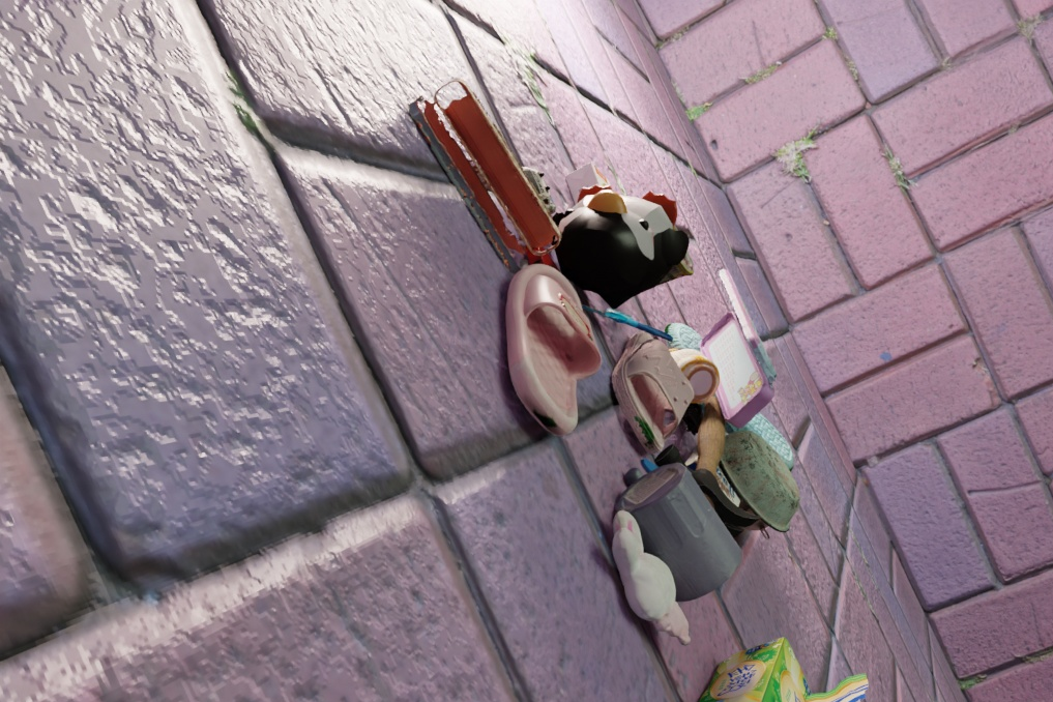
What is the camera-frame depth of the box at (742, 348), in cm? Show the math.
Opposite edges: (717, 271), (761, 409)
True size across the view ~ 18.9 cm
Apparent size = sqrt((761 - 717)**2 + (409 - 271)**2) = 145 px
Focal length ~ 950 px
Distance = focal length * true size / apparent size = 950 * 18.9 / 145 = 123.8 cm
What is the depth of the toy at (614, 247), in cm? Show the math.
Opposite edges: (555, 248), (689, 248)
True size across the view ~ 14.4 cm
Apparent size = 689 - 555 = 134 px
Distance = focal length * true size / apparent size = 950 * 14.4 / 134 = 102.1 cm
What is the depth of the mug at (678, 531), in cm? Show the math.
Opposite edges: (641, 474), (720, 588)
True size across the view ~ 13.3 cm
Apparent size = sqrt((720 - 641)**2 + (588 - 474)**2) = 139 px
Distance = focal length * true size / apparent size = 950 * 13.3 / 139 = 90.9 cm
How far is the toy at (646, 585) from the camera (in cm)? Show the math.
Opposite edges: (624, 510), (664, 632)
True size across the view ~ 11.2 cm
Apparent size = sqrt((664 - 624)**2 + (632 - 510)**2) = 128 px
Distance = focal length * true size / apparent size = 950 * 11.2 / 128 = 83.1 cm
